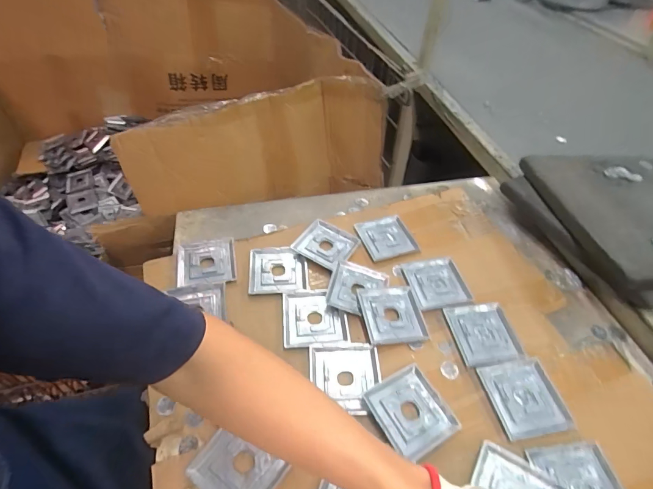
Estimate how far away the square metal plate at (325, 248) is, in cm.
62.5
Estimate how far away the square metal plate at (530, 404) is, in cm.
46.8
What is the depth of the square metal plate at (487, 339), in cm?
52.7
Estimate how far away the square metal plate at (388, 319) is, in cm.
53.7
